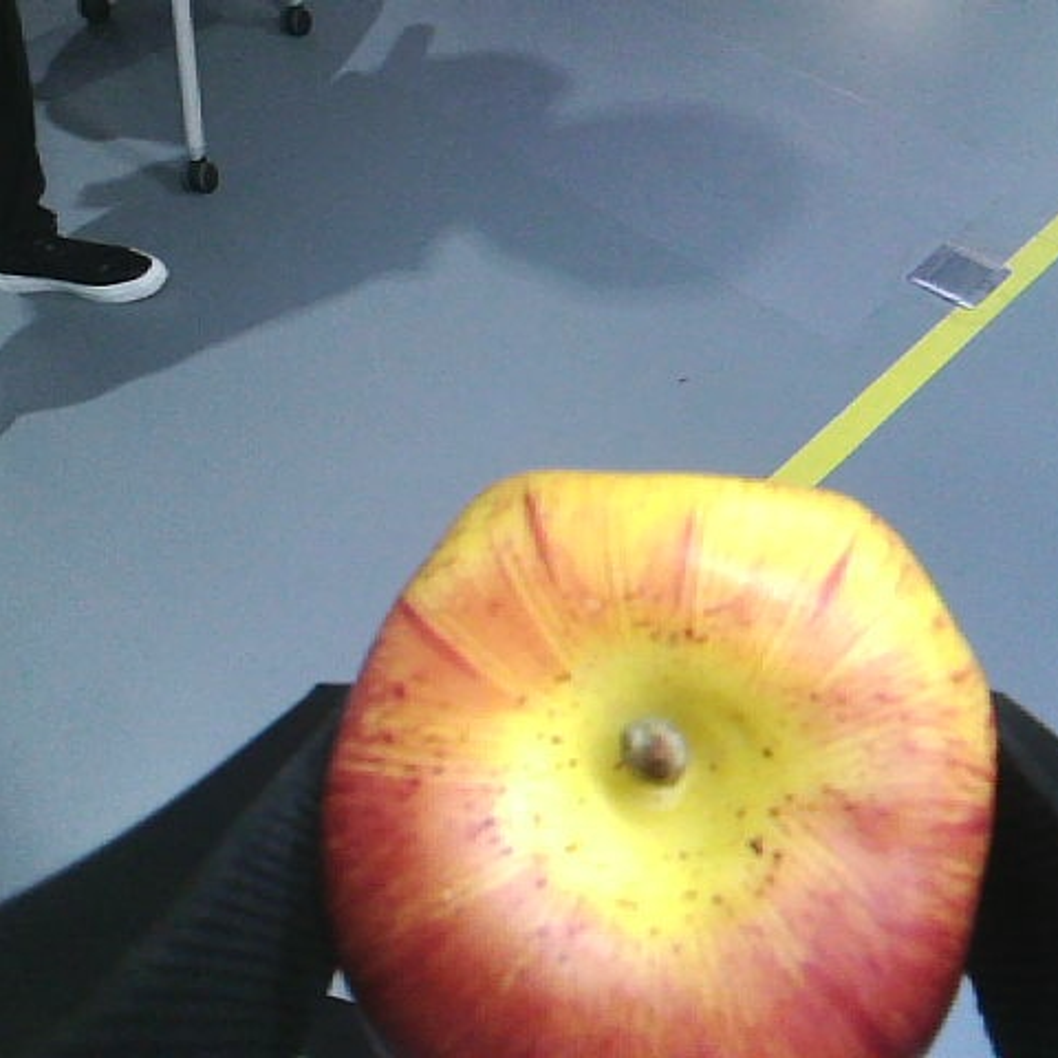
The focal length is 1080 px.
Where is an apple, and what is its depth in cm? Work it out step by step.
Position in the image: (660, 783)
Edge pixels: (331, 764), (992, 764)
Span in the image = 992 - 331 = 661 px
True span ≈ 6.2 cm
Depth = focal length · true span / span in the image = 1080 · 6.2 / 661 = 10.1 cm
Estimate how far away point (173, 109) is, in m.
2.10
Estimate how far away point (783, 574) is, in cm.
10.6
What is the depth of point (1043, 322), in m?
1.66
